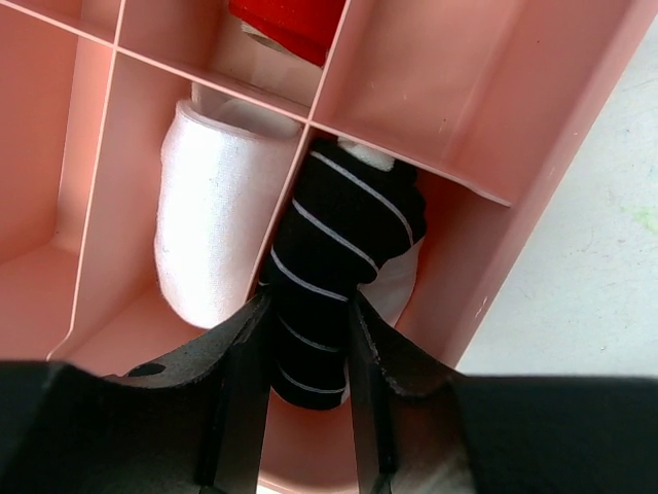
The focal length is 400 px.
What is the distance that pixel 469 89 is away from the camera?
0.542 feet

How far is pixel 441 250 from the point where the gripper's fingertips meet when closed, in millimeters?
51

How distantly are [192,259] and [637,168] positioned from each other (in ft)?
0.612

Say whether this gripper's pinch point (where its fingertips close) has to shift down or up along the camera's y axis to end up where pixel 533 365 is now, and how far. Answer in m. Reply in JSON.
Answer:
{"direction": "down", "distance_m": 0.043}

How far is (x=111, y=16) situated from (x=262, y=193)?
0.116m

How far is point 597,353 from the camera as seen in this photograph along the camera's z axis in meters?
0.201

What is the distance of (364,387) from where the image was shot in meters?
0.087

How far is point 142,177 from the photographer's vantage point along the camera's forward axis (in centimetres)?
15.1

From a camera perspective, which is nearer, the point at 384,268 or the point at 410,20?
the point at 384,268

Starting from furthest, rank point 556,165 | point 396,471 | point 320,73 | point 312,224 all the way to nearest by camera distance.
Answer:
point 320,73
point 312,224
point 556,165
point 396,471

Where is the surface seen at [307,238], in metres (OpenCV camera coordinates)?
(-0.006, -0.003, 0.122)

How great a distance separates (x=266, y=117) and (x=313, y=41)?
0.096 feet

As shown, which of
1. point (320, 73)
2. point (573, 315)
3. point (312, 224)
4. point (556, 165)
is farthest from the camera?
point (573, 315)

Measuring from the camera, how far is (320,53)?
137 millimetres

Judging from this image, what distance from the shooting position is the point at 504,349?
206mm

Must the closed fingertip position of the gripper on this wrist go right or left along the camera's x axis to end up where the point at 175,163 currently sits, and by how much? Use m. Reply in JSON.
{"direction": "left", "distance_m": 0.044}

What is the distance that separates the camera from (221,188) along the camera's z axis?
0.129 meters

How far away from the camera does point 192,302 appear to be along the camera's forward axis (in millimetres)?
149

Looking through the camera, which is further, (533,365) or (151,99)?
(533,365)

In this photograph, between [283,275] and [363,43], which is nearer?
[283,275]

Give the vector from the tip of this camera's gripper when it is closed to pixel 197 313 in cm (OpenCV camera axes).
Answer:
(-4.3, 0.6, 0.2)

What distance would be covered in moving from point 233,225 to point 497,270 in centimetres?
8.1

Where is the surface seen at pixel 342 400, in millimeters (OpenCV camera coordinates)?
(5, 53, 141)

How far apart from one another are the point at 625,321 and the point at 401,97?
153mm

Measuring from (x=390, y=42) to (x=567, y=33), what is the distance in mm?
70

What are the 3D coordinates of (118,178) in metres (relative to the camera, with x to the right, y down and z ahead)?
(-0.072, -0.025, 0.138)

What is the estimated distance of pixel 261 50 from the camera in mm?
170
